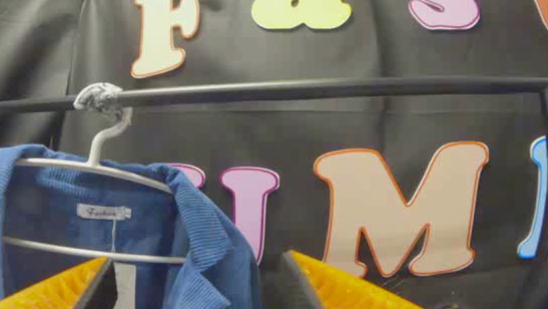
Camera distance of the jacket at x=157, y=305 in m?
Maybe 0.283 meters.
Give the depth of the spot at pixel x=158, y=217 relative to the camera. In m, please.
Roughly 0.300 meters.
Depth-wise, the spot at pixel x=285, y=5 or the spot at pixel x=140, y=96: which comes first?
I'd say the spot at pixel x=140, y=96.
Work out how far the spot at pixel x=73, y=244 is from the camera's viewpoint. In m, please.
Around 0.242 meters.
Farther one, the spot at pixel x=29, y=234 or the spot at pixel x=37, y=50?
The more distant is the spot at pixel x=37, y=50.
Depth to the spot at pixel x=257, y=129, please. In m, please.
It's about 0.653 meters away.
